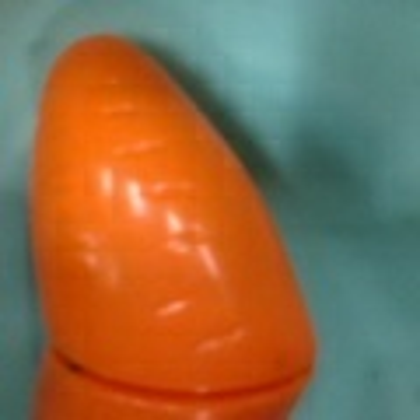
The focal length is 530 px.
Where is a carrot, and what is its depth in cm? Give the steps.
Pixel: (162, 267)
Endpoints: (173, 82), (173, 397)
Apparent size = 397 − 82 = 315 px
Physical size ≈ 4.0 cm
Distance = focal length × physical size / apparent size = 530 × 4.0 / 315 = 6.7 cm
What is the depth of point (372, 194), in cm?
9.2
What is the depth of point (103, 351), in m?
0.062
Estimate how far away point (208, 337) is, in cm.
6.1
